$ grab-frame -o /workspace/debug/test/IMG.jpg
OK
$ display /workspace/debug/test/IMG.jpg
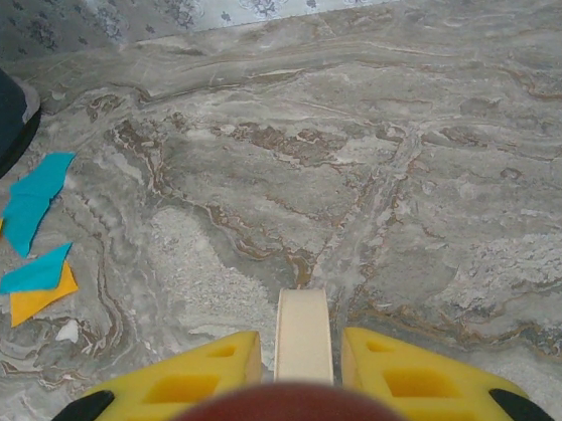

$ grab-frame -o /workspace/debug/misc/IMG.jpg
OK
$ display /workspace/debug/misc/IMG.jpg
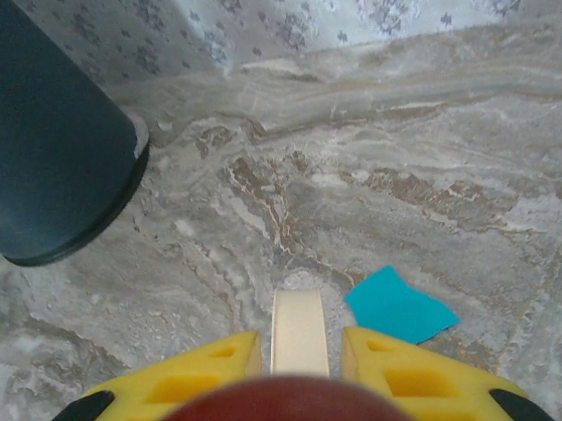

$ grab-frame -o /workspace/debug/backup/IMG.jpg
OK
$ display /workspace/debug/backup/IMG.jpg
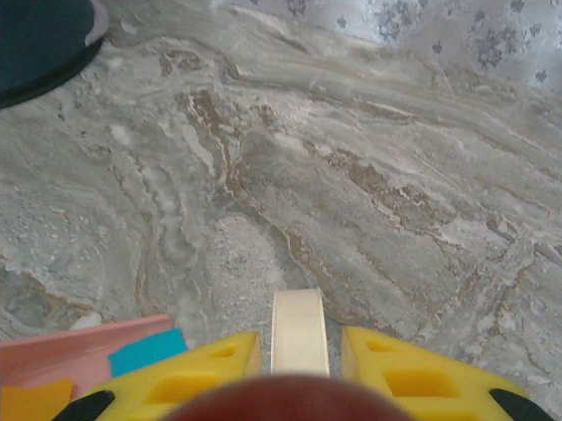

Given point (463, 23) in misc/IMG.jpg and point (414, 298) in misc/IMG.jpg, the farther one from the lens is point (463, 23) in misc/IMG.jpg.
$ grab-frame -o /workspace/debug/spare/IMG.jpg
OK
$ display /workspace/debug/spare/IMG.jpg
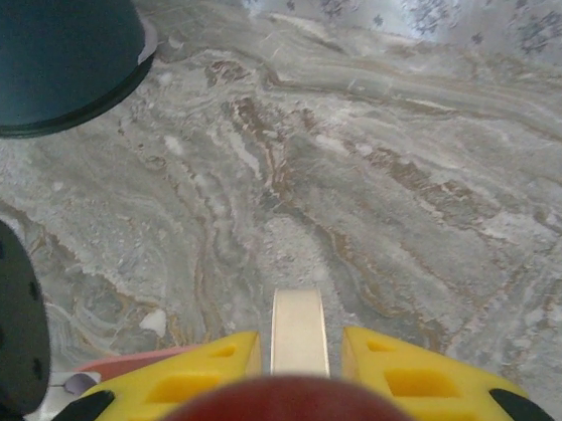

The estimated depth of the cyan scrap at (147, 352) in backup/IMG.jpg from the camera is 24.8 cm.
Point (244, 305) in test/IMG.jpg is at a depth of 30.0 cm.
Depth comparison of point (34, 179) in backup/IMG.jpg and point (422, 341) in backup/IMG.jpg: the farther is point (34, 179) in backup/IMG.jpg.
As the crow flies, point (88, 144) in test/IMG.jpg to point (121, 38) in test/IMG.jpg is 20.4 cm.
